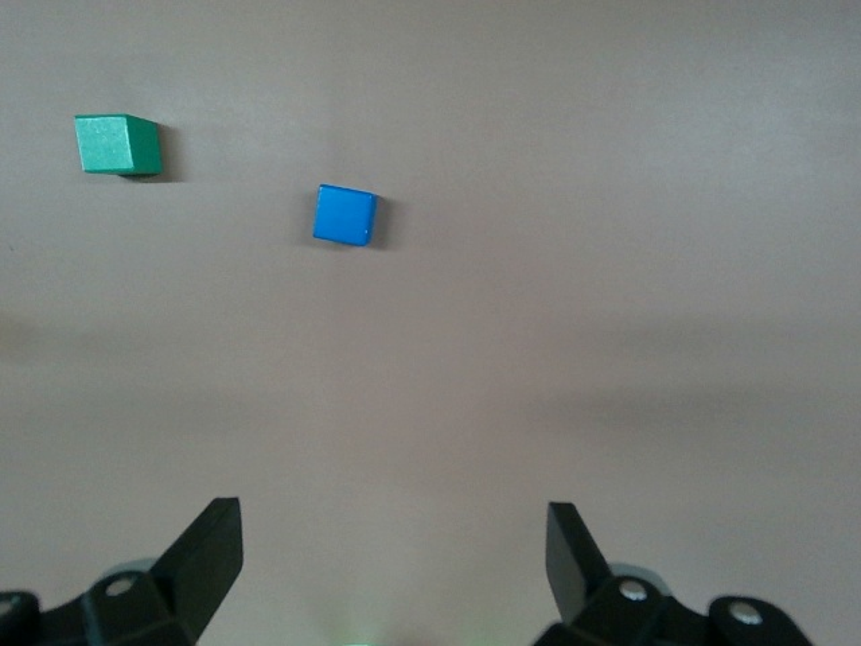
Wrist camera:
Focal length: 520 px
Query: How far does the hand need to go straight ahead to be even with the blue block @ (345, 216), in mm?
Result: 328 millimeters
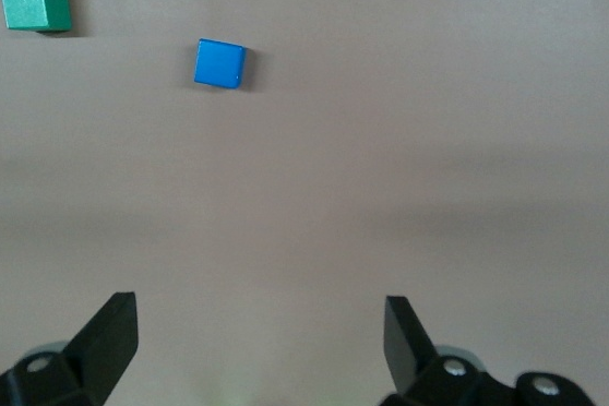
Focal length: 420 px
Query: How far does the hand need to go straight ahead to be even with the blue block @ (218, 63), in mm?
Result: 328 millimeters
